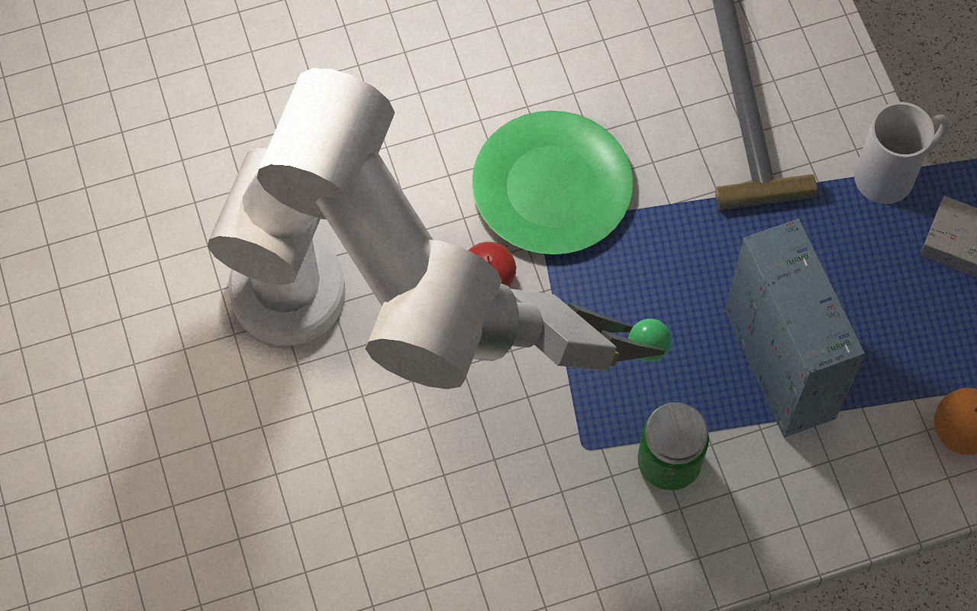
The camera sees the box located at x=792, y=328 at a depth of 1.99 m.
In the real scene, the box located at x=792, y=328 and pixel x=334, y=4 are separated by 0.72 m, point to point.
distance from the mug located at x=901, y=137 to the hammer located at x=752, y=129 is roughly 0.17 m
The hammer located at x=752, y=129 appears at a camera distance of 2.26 m.
The camera is separated from the mug located at x=901, y=137 by 2.24 m.
